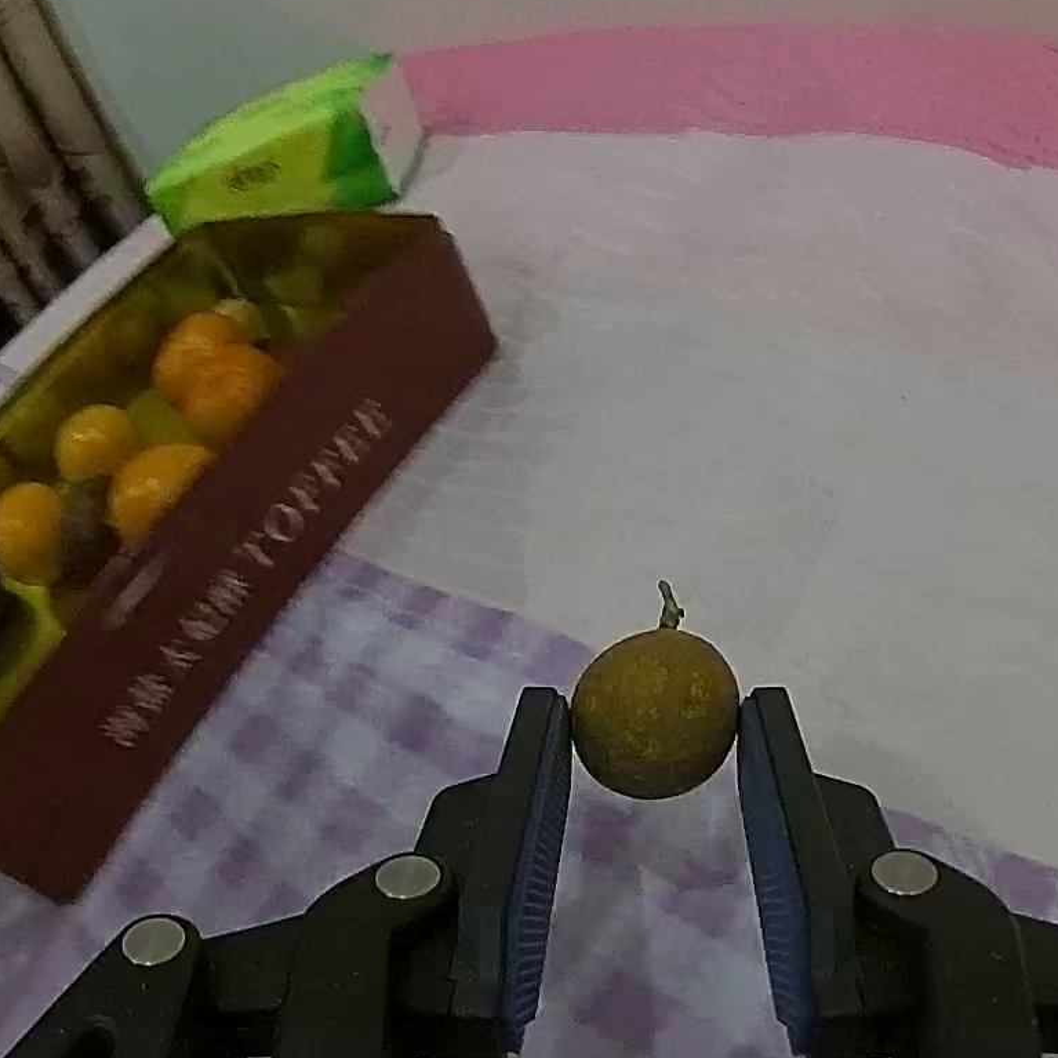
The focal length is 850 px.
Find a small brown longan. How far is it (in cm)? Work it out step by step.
Pixel: (657, 717)
Endpoints: (595, 782), (714, 647)
Apparent size = sqrt((714 - 595)**2 + (782 - 647)**2) = 180 px
True size ~ 2.5 cm
Depth = focal length * true size / apparent size = 850 * 2.5 / 180 = 11.8 cm
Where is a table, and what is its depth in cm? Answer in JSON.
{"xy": [1002, 415], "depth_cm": 20.6}
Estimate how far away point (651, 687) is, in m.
0.114
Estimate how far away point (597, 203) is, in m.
0.334
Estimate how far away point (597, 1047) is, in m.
0.127
